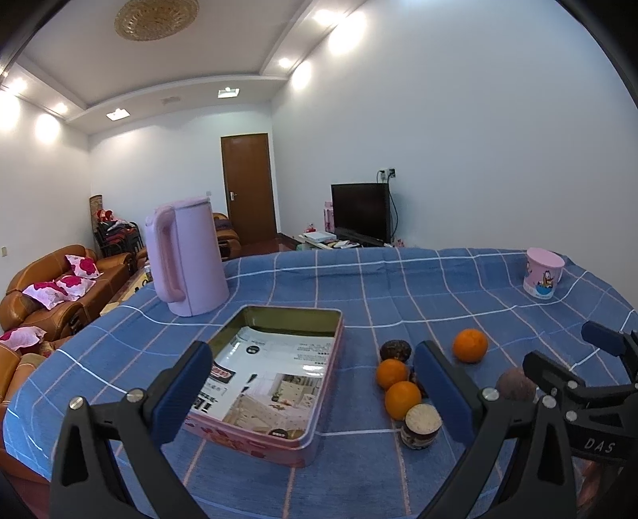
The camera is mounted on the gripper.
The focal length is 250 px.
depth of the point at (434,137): 1.22 m
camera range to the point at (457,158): 1.12 m
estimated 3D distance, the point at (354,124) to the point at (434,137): 0.93 m
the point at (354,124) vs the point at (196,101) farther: The point at (196,101)
